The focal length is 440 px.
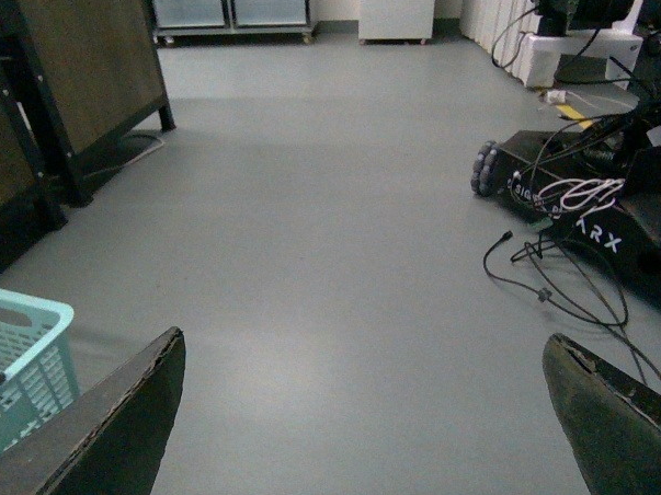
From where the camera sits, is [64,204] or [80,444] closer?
[80,444]

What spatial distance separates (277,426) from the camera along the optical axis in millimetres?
640

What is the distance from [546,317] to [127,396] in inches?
34.14

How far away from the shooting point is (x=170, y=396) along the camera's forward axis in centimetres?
8.9

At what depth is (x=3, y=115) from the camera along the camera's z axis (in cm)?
95.7

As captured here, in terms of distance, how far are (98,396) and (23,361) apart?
0.53 metres

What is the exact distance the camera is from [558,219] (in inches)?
37.42

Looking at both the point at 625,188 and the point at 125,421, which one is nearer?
the point at 125,421

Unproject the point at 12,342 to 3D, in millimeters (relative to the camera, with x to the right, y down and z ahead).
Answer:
(-443, 132, 599)

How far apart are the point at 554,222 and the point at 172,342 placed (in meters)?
1.02

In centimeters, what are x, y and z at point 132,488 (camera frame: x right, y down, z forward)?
(-3.6, 4.4, 7.8)

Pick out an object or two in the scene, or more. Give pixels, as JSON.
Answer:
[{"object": "white cabinet", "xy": [398, 8]}]

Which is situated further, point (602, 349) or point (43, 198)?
point (43, 198)

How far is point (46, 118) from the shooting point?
3.479 feet

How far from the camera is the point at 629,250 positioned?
2.672ft

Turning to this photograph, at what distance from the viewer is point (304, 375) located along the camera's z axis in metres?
0.71

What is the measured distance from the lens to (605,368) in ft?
0.28

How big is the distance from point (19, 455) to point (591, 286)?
99.5 cm
